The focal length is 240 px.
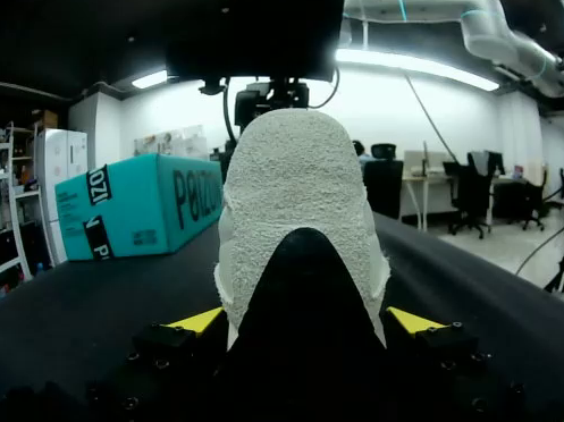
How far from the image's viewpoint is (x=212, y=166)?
2.053ft

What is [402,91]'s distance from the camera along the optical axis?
2.994m

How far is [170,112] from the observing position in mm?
3107

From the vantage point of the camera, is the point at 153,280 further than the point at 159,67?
No

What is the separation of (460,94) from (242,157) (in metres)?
4.620

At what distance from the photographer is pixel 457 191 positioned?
8.085ft

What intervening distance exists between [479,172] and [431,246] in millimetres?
2635

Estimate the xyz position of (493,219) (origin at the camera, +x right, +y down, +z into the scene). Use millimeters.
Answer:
(3491, 77, 2846)

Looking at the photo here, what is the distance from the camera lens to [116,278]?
0.254 metres

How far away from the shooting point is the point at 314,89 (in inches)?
119.26

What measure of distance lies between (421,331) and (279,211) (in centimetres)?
6.8

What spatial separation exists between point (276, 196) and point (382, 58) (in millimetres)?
3594

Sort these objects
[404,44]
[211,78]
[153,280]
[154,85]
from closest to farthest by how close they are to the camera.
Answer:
[211,78], [153,280], [404,44], [154,85]

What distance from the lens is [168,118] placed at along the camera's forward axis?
3.119m

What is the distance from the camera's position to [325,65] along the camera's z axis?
0.389 ft

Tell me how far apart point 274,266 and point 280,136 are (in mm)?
49

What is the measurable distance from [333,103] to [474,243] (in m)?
2.608

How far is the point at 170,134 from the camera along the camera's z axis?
312.2 centimetres

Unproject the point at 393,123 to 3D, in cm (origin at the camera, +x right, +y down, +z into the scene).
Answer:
(158.8, -131.8, 307.1)

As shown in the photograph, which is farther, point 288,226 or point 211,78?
point 211,78

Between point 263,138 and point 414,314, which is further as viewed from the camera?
point 414,314

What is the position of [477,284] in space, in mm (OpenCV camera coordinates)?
(166, 61, 147)

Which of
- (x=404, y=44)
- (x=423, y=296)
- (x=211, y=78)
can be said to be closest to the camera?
(x=211, y=78)
